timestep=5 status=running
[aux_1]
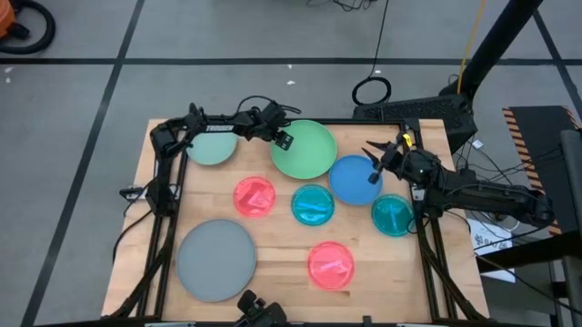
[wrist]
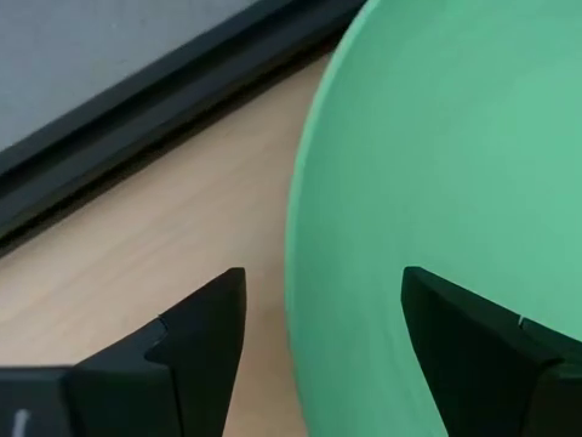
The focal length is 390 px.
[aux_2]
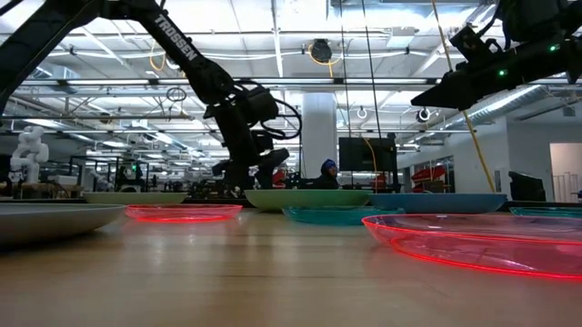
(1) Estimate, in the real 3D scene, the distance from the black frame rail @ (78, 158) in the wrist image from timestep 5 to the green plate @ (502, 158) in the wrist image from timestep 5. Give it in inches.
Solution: 5.7 inches
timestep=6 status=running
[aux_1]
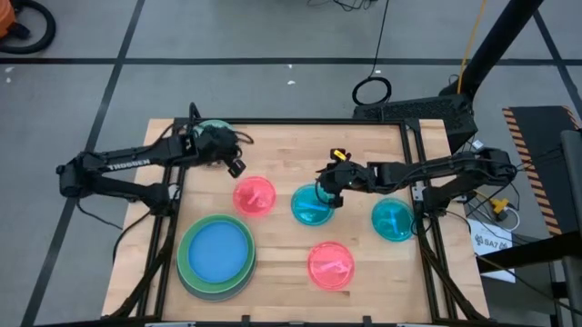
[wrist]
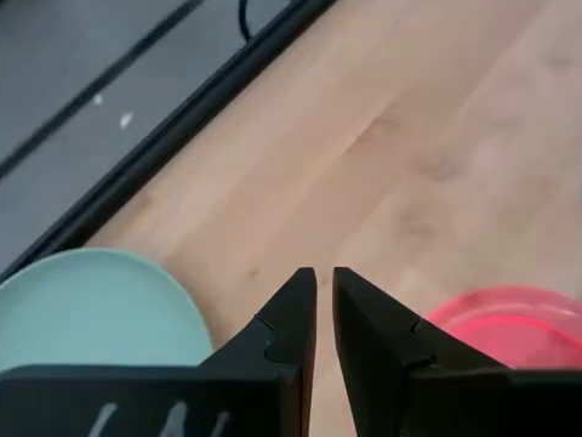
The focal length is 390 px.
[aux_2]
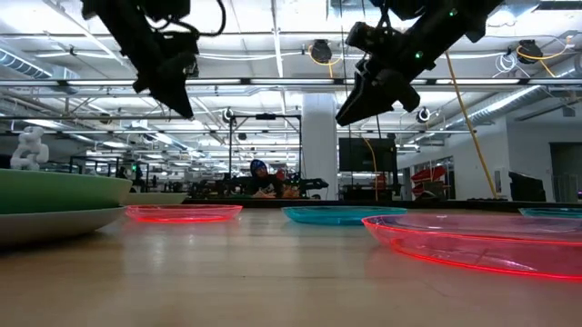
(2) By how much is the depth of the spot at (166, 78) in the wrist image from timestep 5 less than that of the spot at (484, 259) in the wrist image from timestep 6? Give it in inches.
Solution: 5.7 inches
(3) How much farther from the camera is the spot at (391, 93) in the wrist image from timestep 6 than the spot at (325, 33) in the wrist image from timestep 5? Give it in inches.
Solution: 7.7 inches
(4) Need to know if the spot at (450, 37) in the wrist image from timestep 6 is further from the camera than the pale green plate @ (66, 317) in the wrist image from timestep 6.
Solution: yes
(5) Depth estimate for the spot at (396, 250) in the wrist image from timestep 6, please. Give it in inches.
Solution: 11.1 inches
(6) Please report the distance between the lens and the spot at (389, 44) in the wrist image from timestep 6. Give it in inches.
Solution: 13.9 inches
